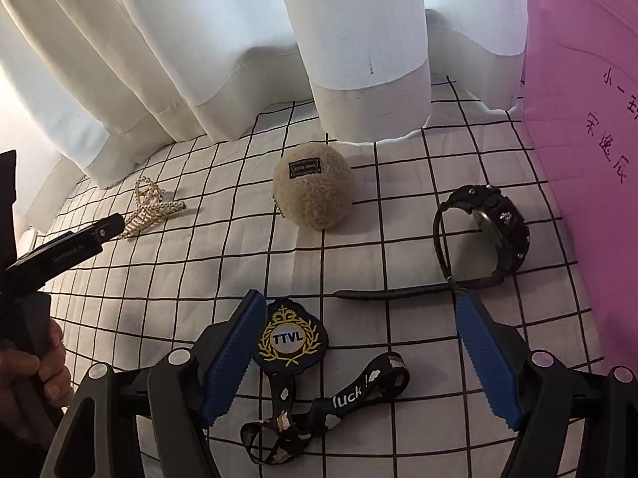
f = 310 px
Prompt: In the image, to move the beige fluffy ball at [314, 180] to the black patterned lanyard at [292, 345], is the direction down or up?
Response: down

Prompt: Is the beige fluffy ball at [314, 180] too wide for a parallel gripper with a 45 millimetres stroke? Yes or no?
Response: yes

